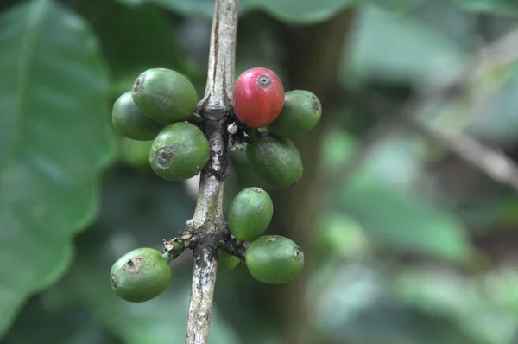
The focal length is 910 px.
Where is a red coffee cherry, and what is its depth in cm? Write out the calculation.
Position in the image: (258, 97)
Edges: (255, 127), (260, 67)
Apparent size = √((260 - 255)² + (127 - 67)²) = 60 px
Physical size ≈ 1.3 cm
Depth = focal length · physical size / apparent size = 910 · 1.3 / 60 = 19.7 cm
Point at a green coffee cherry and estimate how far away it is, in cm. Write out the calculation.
Position in the image: (165, 95)
Edges: (134, 83), (195, 108)
Apparent size = √((195 - 134)² + (108 - 83)²) = 66 px
Physical size ≈ 1.5 cm
Depth = focal length · physical size / apparent size = 910 · 1.5 / 66 = 20.7 cm
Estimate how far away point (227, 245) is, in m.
0.20
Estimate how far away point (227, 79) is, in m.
0.21
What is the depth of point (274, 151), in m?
0.21
